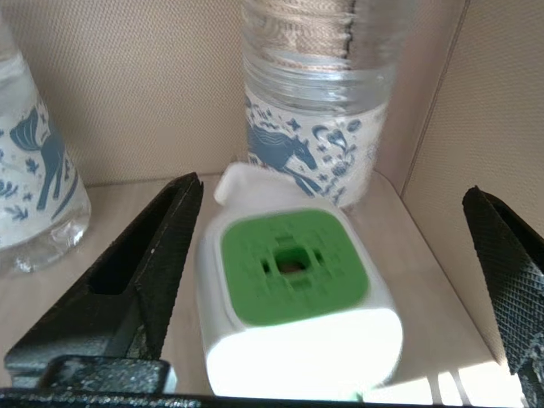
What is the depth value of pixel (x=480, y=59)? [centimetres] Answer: 15.2cm
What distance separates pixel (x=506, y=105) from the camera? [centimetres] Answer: 14.1cm
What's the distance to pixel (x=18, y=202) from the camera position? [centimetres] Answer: 16.4cm
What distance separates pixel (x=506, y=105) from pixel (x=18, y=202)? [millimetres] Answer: 207mm
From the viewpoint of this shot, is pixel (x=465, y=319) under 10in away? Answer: yes
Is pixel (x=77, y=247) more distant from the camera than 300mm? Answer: no
